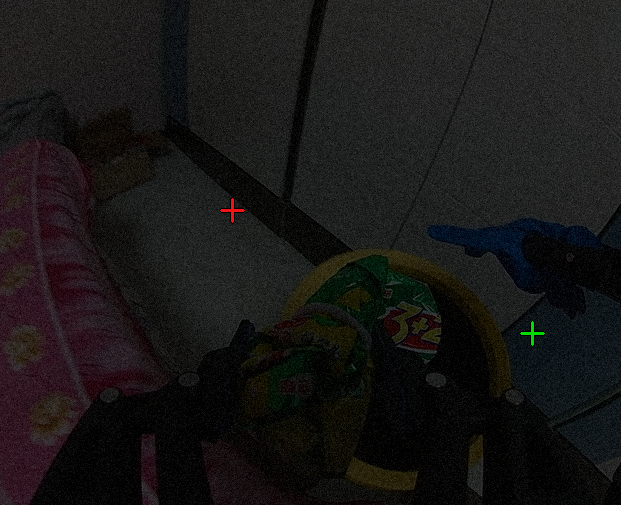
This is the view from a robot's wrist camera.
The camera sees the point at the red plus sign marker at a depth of 1.148 meters.
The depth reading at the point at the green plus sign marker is 0.468 meters.
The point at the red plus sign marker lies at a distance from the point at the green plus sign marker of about 1.135 meters.
